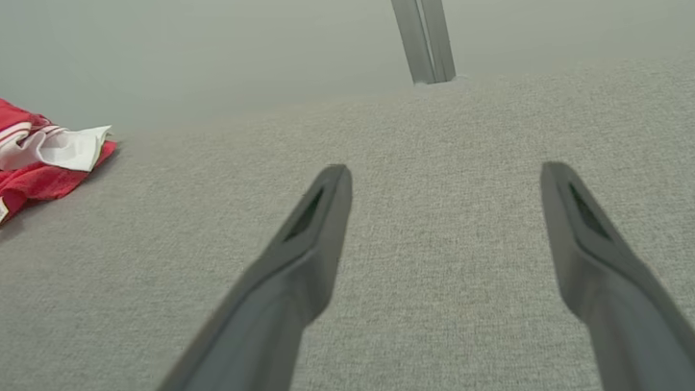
From where the picture was taken, the surface at (x=633, y=72) is about three hundred sixty-four millimetres away.
The z-distance from the camera to the surface at (x=565, y=182) is ninety-four millimetres.
The distance separating the surface at (x=633, y=72) and the surface at (x=105, y=85) is roughly nine hundred nineteen millimetres.
The depth at the surface at (x=689, y=367) is fifty-nine millimetres.
The surface at (x=248, y=319) has a depth from the camera of seventy-six millimetres.
